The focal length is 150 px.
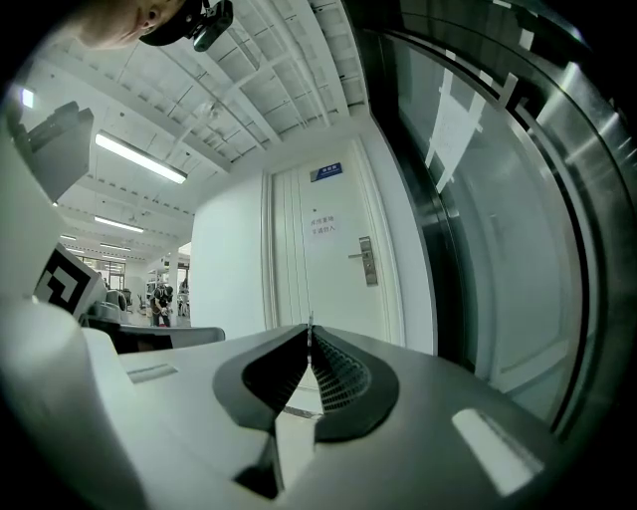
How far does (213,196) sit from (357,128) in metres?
1.951

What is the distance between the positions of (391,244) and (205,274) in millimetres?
2017

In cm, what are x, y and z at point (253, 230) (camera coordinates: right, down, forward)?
(-60.4, -20.5, 135.4)

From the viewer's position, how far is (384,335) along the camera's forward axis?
0.862 metres

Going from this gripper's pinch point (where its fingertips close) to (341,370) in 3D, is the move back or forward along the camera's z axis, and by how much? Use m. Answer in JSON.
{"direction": "back", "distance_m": 0.036}

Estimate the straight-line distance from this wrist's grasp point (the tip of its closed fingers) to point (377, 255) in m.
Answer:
0.917

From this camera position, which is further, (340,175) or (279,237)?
(279,237)

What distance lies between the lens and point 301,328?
0.322 feet

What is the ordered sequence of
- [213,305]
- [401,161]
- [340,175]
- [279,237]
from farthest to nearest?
1. [213,305]
2. [279,237]
3. [340,175]
4. [401,161]

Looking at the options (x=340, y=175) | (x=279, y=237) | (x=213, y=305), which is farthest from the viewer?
(x=213, y=305)

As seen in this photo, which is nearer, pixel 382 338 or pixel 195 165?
pixel 382 338

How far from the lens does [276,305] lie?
1205 millimetres

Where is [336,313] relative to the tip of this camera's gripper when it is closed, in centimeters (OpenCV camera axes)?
(14.6, 37.7, 90.3)

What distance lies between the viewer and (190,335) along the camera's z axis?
101 millimetres

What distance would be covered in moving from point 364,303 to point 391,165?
0.996 m

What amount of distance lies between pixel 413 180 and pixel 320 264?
2.797 feet

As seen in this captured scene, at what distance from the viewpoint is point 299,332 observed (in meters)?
0.094

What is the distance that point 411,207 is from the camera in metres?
0.857

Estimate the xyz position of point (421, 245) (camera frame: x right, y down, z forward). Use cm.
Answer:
(64.1, -4.1, 81.5)

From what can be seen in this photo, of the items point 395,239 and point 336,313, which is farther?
point 336,313

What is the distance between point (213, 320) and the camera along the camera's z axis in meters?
1.455

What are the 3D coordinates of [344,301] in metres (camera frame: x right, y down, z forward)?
(0.192, 0.339, 1.001)

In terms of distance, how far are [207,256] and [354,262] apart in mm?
1740

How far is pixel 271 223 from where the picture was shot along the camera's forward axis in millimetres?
1307

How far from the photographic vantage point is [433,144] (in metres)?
0.564

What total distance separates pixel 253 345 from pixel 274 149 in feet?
6.084

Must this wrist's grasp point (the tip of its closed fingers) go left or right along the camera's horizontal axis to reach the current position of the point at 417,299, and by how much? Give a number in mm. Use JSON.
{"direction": "right", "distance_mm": 613}
